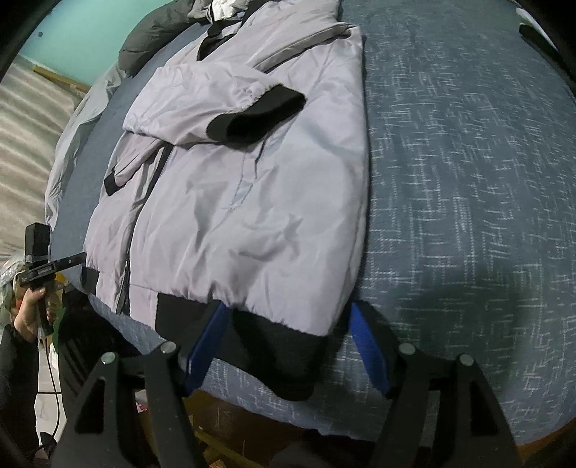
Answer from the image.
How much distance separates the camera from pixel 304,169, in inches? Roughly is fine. 5 inches
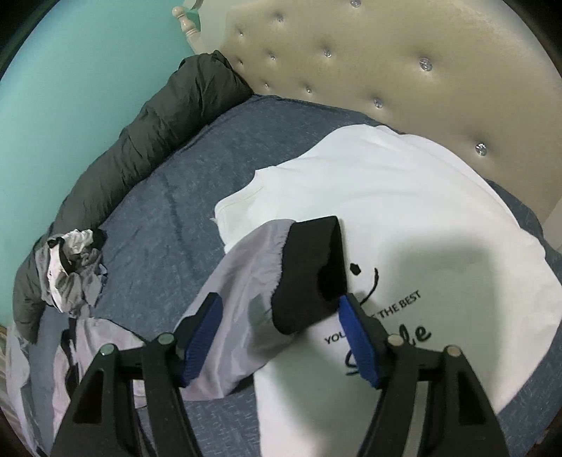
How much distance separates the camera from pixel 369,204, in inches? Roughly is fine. 6 inches
